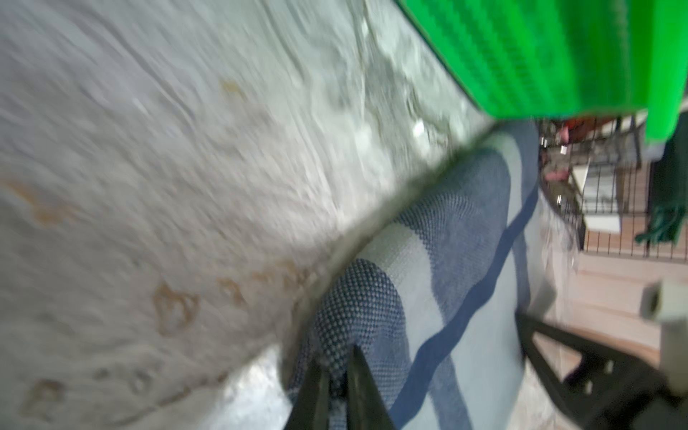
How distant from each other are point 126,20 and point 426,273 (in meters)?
0.141

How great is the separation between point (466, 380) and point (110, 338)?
0.203 metres

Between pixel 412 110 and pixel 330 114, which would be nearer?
pixel 330 114

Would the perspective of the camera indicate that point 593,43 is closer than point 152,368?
No

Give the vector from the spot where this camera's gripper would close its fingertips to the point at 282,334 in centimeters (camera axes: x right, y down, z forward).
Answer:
(-2.4, -0.5, 0.6)

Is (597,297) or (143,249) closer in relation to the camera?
(143,249)

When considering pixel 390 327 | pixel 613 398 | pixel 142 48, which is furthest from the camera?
pixel 613 398

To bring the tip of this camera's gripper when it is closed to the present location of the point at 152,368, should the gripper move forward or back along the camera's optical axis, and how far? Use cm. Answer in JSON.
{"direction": "back", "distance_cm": 1.9}

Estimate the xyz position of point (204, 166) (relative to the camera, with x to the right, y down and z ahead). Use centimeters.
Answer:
(-4.6, -1.7, 8.2)

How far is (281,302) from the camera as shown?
0.101 m

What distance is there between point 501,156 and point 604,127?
22.6 cm

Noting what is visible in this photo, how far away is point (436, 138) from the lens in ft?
0.530

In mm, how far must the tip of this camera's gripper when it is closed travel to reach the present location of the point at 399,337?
30

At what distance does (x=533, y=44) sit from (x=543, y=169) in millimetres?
228

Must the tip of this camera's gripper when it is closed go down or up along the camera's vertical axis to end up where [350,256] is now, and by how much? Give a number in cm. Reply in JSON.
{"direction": "up", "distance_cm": 3.2}

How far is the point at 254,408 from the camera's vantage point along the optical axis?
95 millimetres

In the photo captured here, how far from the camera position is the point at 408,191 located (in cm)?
14.8

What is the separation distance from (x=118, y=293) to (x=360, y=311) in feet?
0.251

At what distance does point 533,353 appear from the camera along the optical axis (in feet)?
0.675

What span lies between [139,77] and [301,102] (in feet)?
0.174

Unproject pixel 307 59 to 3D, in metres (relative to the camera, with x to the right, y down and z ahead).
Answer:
(-0.013, -0.063, 0.102)

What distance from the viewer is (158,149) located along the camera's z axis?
7.4 cm

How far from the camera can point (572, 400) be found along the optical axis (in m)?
0.174

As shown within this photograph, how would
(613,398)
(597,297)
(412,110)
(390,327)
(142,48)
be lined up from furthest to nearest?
(597,297) → (613,398) → (412,110) → (390,327) → (142,48)

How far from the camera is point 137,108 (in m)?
0.071

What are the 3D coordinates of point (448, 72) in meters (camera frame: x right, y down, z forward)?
(0.075, -0.094, 0.165)

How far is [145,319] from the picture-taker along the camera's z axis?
0.075 metres
